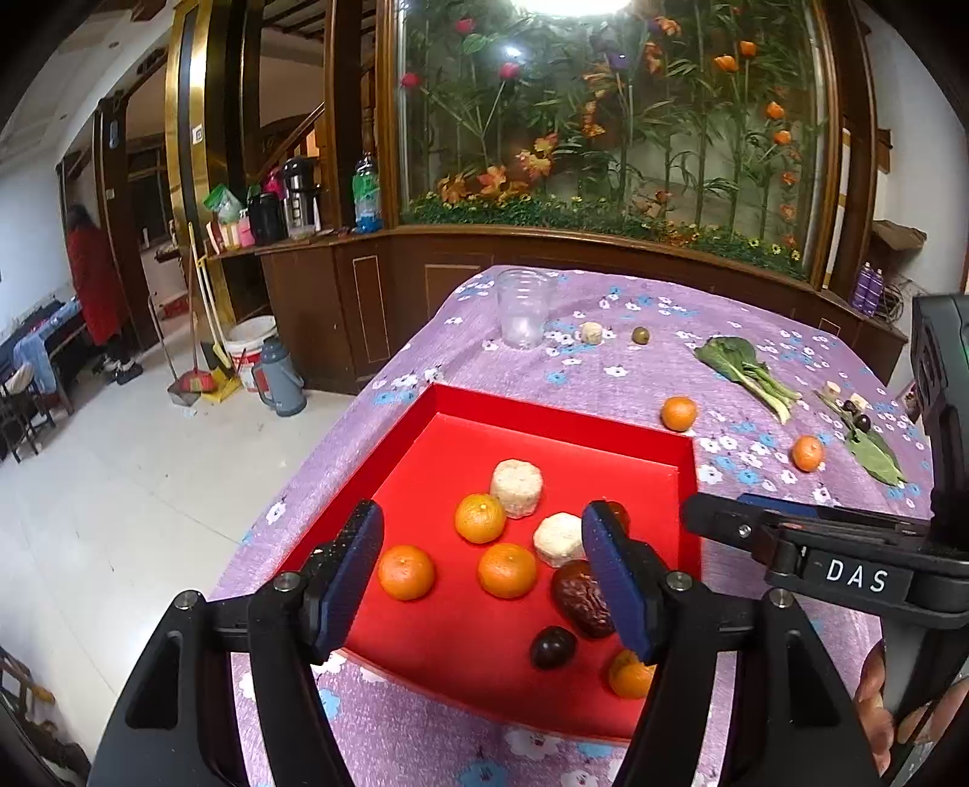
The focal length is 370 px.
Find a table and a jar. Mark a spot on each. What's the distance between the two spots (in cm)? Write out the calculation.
Table: pixel (636, 376), depth ≈ 40.5 cm
Jar: pixel (522, 309), depth ≈ 42.4 cm
Gap in the image plane ≈ 15.3 cm
Depth gap = 42.4 − 40.5 = 1.9 cm
Straight-line distance = √(gap in the image plane² + depth gap²) = √(15.3² + 1.9²) = 15.4 cm
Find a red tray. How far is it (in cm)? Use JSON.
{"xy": [388, 461], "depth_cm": 28.1}
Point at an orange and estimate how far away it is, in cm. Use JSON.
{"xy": [627, 672], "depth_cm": 13.7}
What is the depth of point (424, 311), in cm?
151.8
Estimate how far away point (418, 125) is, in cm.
112.2
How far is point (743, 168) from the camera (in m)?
0.943
